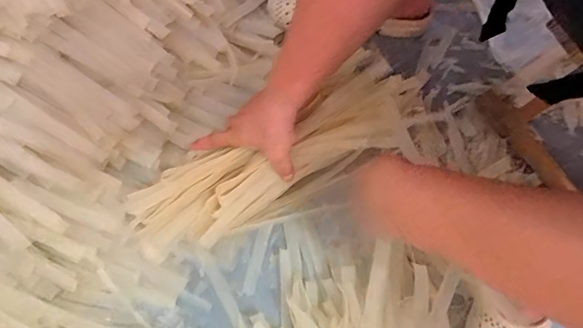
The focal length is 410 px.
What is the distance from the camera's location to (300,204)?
54.8 centimetres

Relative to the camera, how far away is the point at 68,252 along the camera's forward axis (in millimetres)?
545

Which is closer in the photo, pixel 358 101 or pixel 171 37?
pixel 358 101

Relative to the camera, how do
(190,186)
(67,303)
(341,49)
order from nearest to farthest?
1. (341,49)
2. (190,186)
3. (67,303)

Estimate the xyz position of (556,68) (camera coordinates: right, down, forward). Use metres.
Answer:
(0.383, -0.138, 0.588)

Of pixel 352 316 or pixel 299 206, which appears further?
pixel 299 206

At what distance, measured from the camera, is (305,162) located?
1.756 feet

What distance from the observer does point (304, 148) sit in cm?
51.8

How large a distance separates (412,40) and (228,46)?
0.282 metres

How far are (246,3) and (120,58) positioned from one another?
20.3 cm

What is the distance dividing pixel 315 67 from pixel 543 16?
43.3cm

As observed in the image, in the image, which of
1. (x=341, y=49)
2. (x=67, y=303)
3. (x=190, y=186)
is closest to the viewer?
(x=341, y=49)

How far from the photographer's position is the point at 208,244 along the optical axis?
1.667 feet

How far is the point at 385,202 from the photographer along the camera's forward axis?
1.134ft

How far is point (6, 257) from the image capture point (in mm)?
527

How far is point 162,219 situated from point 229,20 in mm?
314

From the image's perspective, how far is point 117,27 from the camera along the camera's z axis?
564 millimetres

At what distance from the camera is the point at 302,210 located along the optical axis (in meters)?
0.549

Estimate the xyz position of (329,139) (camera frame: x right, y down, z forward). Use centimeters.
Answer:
(4.8, -3.1, 51.6)

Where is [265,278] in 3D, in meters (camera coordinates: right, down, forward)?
(-0.034, 0.152, 0.557)

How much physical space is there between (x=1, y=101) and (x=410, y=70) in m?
0.555

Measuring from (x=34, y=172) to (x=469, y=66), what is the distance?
62.7 centimetres
